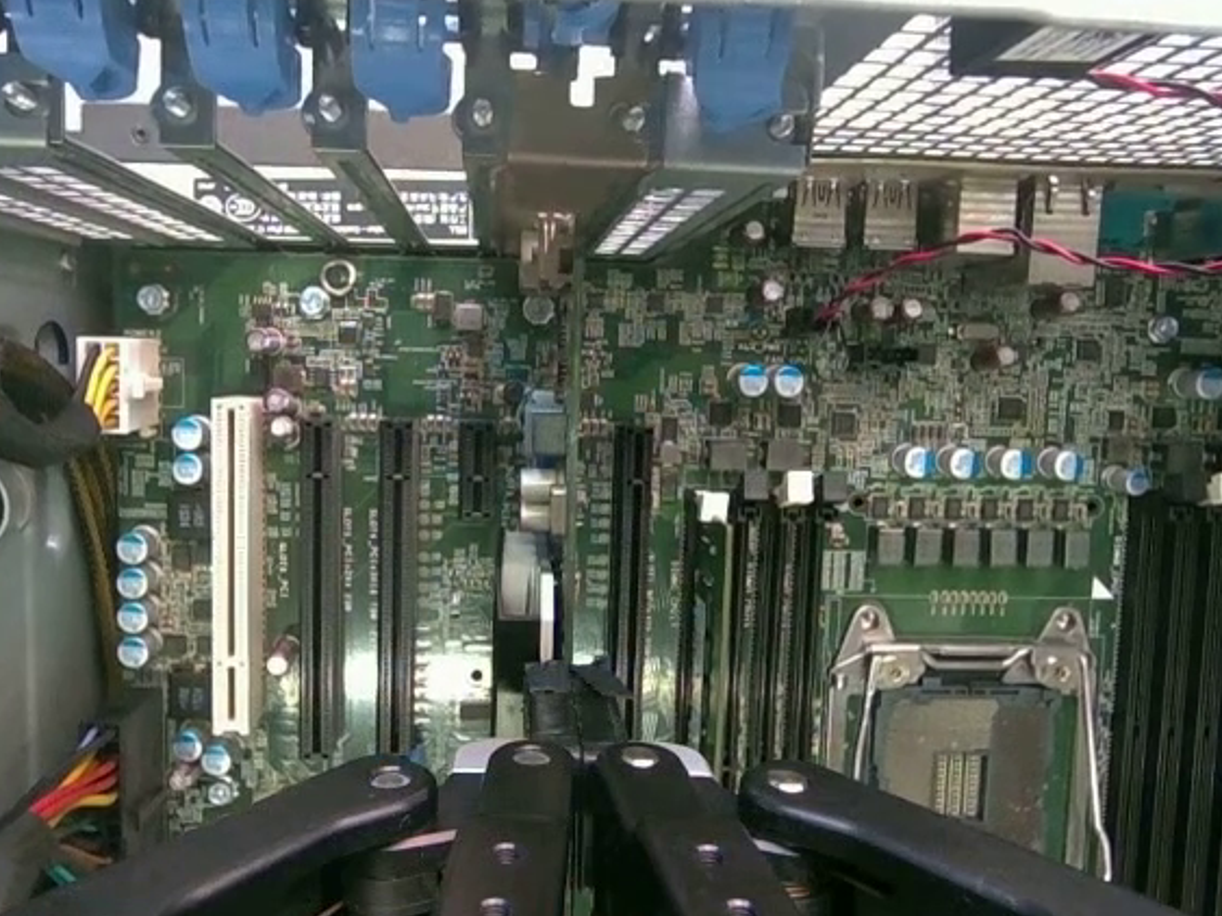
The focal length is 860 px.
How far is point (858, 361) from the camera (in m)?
0.228
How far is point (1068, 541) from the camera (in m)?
0.229
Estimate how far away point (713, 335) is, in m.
0.227
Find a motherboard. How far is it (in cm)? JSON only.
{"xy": [828, 532], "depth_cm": 23.1}
